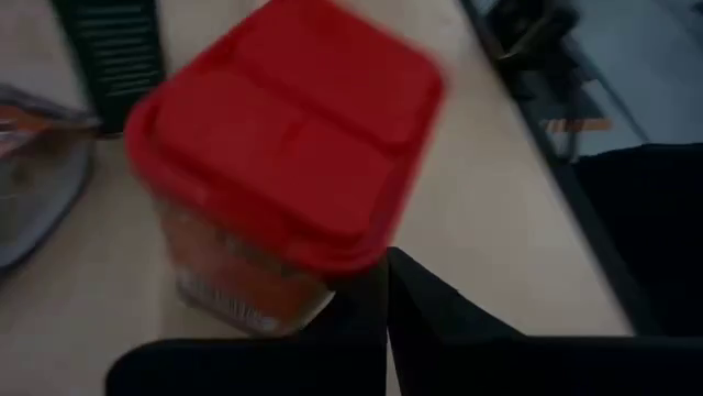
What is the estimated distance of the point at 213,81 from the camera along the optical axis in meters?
0.06

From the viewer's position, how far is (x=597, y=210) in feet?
0.69

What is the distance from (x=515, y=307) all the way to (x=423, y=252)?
0.05 m

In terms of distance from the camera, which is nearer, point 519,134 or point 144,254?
point 144,254

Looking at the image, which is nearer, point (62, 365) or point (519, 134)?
point (62, 365)

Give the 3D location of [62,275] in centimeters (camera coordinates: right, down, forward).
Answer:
(-9.1, 2.3, 11.0)

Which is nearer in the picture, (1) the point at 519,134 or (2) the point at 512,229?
(2) the point at 512,229

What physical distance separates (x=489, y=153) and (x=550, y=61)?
0.254 ft

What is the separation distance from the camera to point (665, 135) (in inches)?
73.77

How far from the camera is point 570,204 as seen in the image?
205 millimetres

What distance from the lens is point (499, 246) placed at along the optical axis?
172mm

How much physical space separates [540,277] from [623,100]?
7.573 feet

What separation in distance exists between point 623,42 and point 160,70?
9.931 feet

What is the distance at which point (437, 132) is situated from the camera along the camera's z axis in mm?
197

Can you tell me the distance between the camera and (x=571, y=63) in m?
0.21

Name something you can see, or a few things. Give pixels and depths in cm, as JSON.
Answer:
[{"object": "red tin", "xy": [285, 165], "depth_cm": 6.0}]

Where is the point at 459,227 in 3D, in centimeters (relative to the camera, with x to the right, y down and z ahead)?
(5.0, 1.2, 16.9)

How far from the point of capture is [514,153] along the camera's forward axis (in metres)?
0.21
